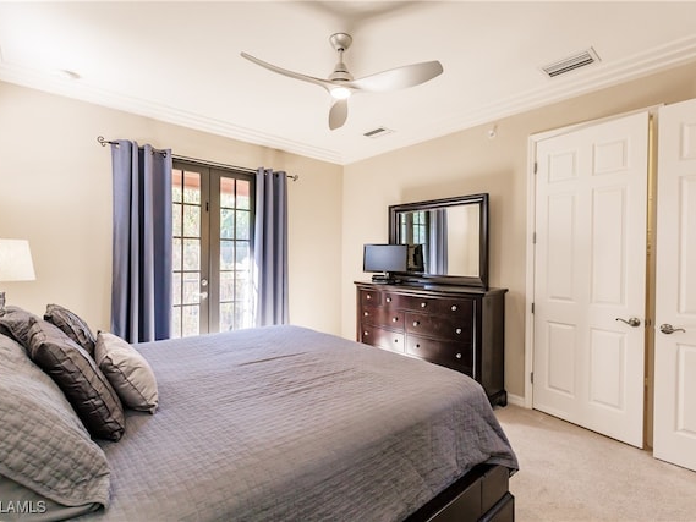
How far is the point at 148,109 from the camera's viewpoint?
337 cm

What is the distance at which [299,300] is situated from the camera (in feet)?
15.3

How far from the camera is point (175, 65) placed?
8.77 feet

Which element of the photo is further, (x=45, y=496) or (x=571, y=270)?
(x=571, y=270)

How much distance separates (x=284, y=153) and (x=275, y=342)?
108 inches

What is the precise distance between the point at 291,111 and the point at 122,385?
9.51 ft

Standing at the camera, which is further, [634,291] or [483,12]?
[634,291]

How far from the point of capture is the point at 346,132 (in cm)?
408

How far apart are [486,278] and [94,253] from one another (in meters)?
3.62

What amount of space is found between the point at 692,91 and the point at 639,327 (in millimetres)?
1657

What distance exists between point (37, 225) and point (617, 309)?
464 cm

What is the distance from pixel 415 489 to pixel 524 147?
299 cm

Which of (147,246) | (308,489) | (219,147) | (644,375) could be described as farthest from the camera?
(219,147)

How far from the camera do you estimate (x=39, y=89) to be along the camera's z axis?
294 cm

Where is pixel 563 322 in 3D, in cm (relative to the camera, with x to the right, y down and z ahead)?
(181, 51, 292)

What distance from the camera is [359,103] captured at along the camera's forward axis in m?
3.30

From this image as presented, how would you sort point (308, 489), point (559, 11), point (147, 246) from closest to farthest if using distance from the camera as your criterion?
point (308, 489) → point (559, 11) → point (147, 246)

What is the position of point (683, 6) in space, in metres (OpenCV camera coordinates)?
(1.89, -1.44, 1.96)

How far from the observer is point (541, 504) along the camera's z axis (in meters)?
1.94

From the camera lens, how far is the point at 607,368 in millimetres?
2661

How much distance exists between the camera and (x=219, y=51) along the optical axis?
8.16 feet

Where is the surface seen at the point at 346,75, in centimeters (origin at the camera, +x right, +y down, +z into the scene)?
(-1, -117, 222)

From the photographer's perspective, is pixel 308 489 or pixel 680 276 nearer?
pixel 308 489
